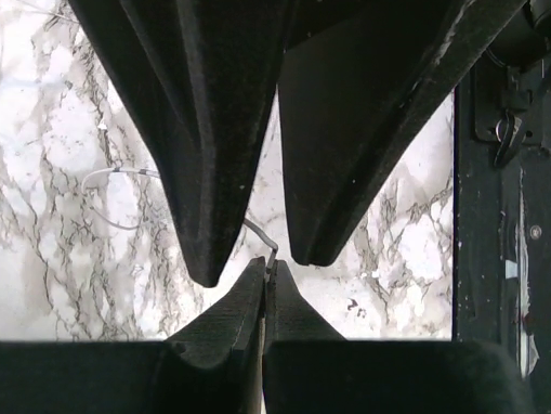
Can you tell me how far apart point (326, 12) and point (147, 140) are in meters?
0.05

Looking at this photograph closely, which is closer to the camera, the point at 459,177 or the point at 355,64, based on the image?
the point at 355,64

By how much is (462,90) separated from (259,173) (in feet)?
0.68

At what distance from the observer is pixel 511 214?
1.274 feet

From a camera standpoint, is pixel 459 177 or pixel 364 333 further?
pixel 459 177

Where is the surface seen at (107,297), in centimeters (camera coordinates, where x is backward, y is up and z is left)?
(-34.4, -7.3, 13.5)

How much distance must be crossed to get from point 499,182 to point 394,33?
369 millimetres

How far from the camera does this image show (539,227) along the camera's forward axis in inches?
15.26

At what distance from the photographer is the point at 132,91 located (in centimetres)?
8.9

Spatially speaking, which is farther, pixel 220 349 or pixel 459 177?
pixel 459 177

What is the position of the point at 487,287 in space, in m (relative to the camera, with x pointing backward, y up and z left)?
(-0.380, -0.074, -0.195)

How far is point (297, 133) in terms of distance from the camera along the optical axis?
10.4 cm

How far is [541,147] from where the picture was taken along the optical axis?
0.40 metres

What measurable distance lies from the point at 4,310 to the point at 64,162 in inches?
4.95

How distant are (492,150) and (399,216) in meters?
0.11

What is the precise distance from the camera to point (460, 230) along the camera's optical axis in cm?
38.3

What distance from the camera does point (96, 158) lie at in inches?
13.93

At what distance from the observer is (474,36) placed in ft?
0.23

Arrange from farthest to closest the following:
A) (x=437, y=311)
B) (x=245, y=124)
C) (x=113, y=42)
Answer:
(x=437, y=311) → (x=113, y=42) → (x=245, y=124)

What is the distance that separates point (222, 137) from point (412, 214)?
0.34 metres

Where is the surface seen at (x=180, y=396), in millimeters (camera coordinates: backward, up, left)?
(-43, -19, 10)

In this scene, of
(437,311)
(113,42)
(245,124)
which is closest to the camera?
(245,124)

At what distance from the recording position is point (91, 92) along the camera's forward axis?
1.177 ft
